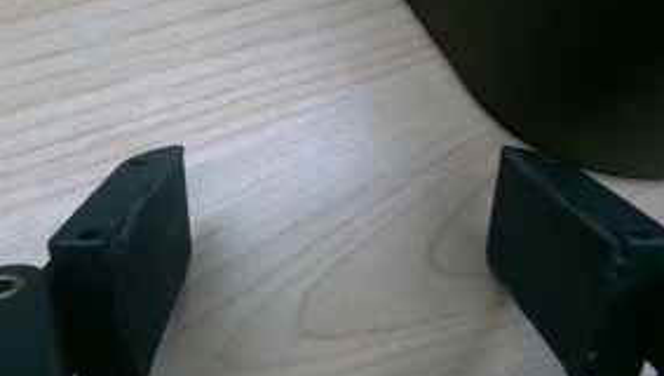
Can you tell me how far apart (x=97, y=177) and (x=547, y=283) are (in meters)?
0.09

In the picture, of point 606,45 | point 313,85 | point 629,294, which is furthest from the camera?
point 313,85

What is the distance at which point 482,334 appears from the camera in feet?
0.32

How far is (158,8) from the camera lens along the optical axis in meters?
0.13

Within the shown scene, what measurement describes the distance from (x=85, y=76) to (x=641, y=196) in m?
0.13

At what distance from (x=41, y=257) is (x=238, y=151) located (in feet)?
0.15

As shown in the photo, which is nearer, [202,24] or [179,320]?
[179,320]

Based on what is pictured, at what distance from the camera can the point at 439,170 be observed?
11.4 centimetres

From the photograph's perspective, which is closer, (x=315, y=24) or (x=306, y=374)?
(x=306, y=374)

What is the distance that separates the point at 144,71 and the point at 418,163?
69 mm

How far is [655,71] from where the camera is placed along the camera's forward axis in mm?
88

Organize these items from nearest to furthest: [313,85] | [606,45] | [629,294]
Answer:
[629,294]
[606,45]
[313,85]

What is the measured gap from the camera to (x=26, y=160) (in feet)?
0.36

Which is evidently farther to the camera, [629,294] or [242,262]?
[242,262]

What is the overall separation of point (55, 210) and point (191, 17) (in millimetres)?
60

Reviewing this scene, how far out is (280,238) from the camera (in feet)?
0.34

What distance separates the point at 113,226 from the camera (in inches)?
2.52

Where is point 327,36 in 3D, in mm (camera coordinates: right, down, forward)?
(-1, -39, 131)

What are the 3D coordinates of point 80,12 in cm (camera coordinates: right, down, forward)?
(-6.6, -4.6, 13.0)

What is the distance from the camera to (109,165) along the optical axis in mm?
111

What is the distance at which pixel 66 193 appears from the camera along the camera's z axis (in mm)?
107

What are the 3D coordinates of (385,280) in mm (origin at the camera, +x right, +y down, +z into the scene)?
(11, 19, 102)
